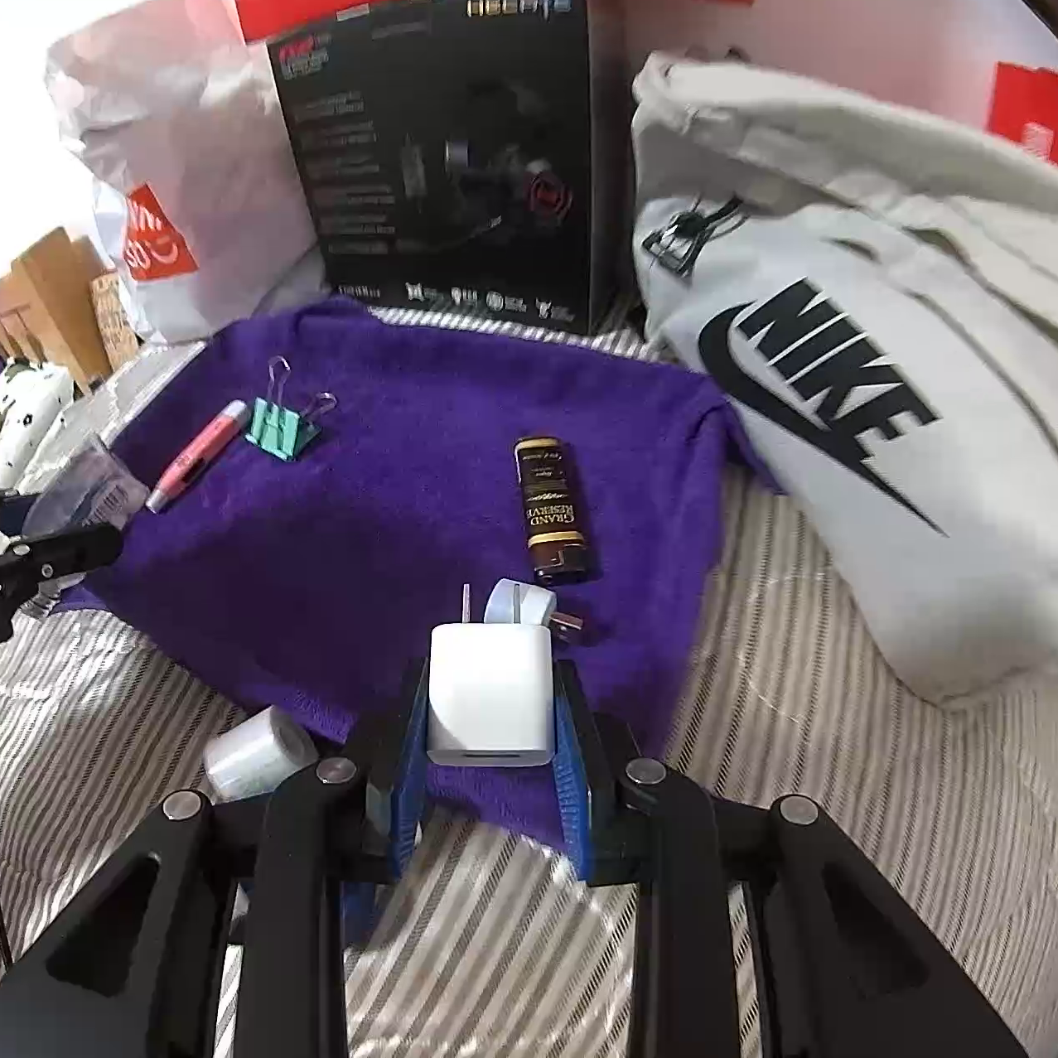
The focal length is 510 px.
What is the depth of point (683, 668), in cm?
15.3
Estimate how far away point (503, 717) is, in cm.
10.2
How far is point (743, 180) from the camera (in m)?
0.175
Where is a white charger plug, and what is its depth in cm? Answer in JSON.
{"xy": [490, 698], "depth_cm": 10.4}
